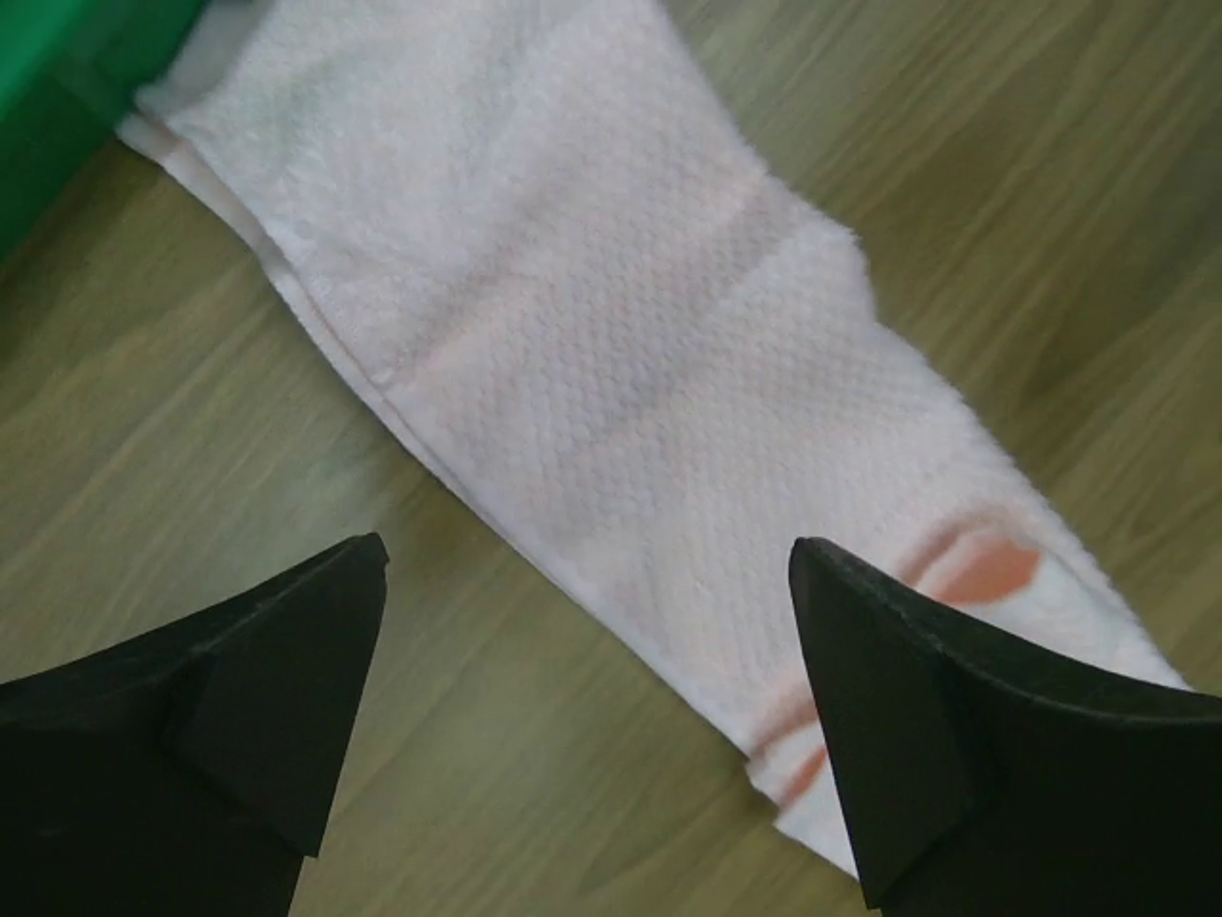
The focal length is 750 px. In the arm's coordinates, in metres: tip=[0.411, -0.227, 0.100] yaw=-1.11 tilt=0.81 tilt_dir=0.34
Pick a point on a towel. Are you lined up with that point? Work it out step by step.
Towel: pixel (506, 205)
Spot straight below the gripper: (565, 501)
Error right in the picture ~ -0.016 m
Error up in the picture ~ 0.085 m
Picture right, in the arm's axes = (cos(yaw), sin(yaw)) = (cos(-1.11), sin(-1.11)) = (0.445, -0.896)
Picture up, in the arm's axes = (-sin(yaw), cos(yaw)) = (0.896, 0.445)
Move = error right * picture right + error up * picture up = -0.016 * (0.445, -0.896) + 0.085 * (0.896, 0.445) = (0.069, 0.052) m
Target = tip + move = (0.411, -0.227) + (0.069, 0.052) = (0.480, -0.175) m
Distance to move = sqrt(0.069**2 + 0.052**2) = 0.086 m
Lined up (within 0.02 m)? 0.086 >= 0.02, so no
